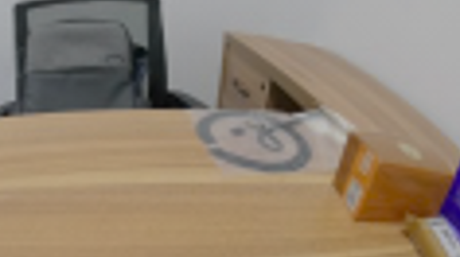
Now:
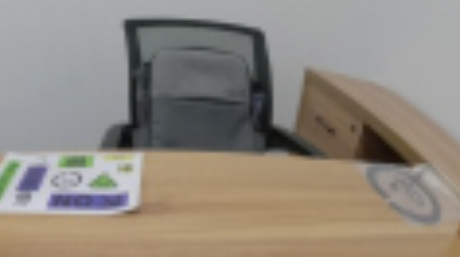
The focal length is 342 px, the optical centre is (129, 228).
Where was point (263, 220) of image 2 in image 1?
[9, 172]
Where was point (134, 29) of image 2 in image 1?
[24, 11]
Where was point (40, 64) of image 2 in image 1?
out of view
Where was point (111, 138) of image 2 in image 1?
out of view
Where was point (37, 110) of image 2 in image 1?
out of view
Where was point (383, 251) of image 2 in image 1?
[150, 199]
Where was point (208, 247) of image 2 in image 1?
out of view
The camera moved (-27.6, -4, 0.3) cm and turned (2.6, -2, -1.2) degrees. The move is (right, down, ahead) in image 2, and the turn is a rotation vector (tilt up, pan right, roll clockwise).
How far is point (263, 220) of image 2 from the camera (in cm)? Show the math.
Same point in image 1: (9, 172)
Lens distortion: too large to triangulate
Depth ≈ 37.2 cm
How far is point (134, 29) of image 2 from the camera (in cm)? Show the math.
Same point in image 1: (24, 11)
Lens distortion: too large to triangulate
Depth ≈ 83.6 cm
